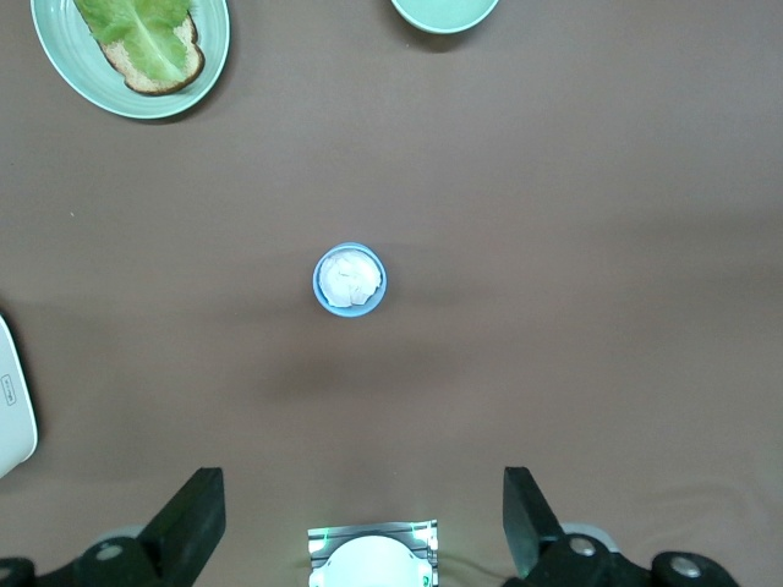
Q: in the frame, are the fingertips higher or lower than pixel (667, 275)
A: lower
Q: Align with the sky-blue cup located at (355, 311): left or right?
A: left
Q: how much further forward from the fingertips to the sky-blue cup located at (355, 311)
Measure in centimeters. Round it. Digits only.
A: 37
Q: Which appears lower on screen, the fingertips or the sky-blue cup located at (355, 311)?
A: the fingertips
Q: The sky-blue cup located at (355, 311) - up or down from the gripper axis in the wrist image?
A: up
